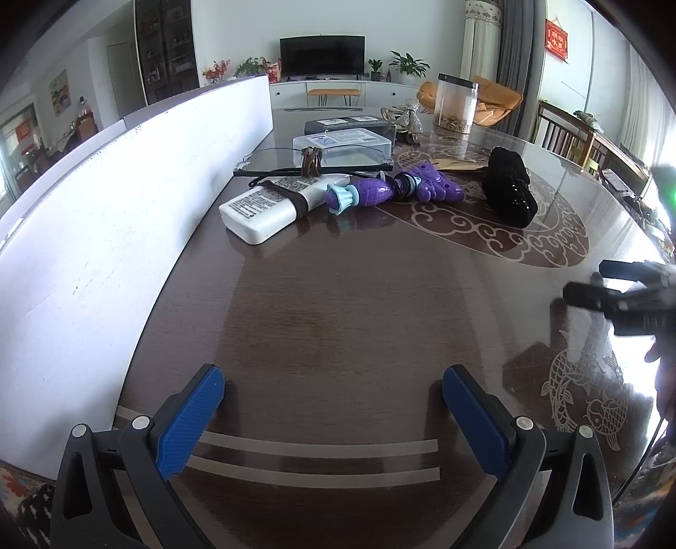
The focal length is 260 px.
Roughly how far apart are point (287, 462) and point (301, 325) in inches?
2.69

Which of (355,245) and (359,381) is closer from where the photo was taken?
(359,381)

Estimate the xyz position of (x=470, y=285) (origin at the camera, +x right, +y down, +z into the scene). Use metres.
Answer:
(0.088, -0.005, 0.150)

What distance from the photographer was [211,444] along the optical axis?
0.093 m

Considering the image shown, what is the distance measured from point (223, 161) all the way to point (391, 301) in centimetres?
21.0

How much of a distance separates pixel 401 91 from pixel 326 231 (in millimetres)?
2812

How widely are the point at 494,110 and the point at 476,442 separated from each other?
92.42 inches

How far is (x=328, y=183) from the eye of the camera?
193mm

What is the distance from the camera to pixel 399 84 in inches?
76.74

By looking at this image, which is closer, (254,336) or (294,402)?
(294,402)

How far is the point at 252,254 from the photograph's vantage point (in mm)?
167

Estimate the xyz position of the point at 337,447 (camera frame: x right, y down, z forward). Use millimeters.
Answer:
(2, 65, 95)

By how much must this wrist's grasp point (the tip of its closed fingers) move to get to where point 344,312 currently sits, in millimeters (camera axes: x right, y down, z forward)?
(7, -24, 8)

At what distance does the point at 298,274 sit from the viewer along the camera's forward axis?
6.12 inches

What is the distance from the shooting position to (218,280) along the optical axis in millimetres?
153

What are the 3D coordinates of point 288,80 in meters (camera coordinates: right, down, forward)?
(-0.471, -2.291, 2.077)

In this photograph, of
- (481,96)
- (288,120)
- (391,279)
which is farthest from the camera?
(481,96)

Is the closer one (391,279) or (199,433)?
(199,433)

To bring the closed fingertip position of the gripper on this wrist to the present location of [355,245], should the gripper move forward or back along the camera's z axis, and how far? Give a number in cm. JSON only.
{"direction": "forward", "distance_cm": 4.1}

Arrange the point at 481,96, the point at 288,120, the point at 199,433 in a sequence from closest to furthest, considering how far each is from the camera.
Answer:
the point at 199,433 < the point at 288,120 < the point at 481,96

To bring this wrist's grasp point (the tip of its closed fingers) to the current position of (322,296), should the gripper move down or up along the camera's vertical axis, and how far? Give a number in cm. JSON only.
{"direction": "up", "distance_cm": 3.3}

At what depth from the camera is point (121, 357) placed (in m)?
0.106

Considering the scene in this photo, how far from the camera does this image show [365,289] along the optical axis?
148 millimetres

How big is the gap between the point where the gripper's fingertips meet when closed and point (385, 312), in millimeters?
38

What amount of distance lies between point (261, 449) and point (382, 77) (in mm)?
3083

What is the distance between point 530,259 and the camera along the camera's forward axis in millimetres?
168

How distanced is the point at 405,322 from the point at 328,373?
4.9 cm
